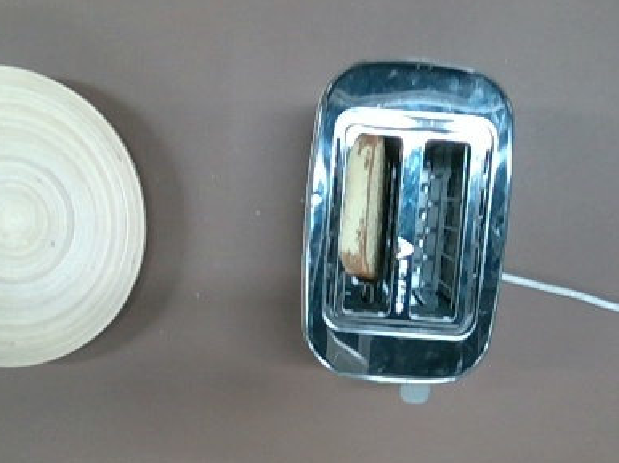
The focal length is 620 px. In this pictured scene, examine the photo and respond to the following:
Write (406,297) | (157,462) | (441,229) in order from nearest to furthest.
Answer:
(406,297)
(441,229)
(157,462)

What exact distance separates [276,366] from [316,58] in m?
0.33

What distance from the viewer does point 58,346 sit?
0.64m

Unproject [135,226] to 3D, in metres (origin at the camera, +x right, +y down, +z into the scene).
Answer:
(-0.174, -0.004, 0.633)

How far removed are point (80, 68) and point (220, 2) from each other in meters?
0.16

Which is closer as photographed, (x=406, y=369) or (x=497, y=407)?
(x=406, y=369)

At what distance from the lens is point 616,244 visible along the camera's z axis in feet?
2.10

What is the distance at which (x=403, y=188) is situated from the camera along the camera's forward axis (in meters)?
0.47

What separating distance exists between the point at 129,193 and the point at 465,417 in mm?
425

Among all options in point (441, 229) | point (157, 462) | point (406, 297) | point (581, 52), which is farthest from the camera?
point (157, 462)

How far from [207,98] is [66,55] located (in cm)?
15.3

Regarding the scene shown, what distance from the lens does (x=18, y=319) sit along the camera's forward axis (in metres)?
0.66

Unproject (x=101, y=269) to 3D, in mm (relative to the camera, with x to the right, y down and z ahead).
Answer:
(-213, 41, 647)

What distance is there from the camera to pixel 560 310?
0.65 metres

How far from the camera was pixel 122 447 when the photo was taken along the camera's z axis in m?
0.68

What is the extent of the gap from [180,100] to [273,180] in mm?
126

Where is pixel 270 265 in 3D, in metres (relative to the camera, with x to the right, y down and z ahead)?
(-0.041, 0.037, 0.664)

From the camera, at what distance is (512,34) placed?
0.64 metres

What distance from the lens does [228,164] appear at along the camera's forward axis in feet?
2.17

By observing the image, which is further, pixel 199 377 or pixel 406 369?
pixel 199 377

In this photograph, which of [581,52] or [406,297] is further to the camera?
[581,52]

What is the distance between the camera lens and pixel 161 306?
2.211ft

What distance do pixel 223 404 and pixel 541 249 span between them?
381 millimetres
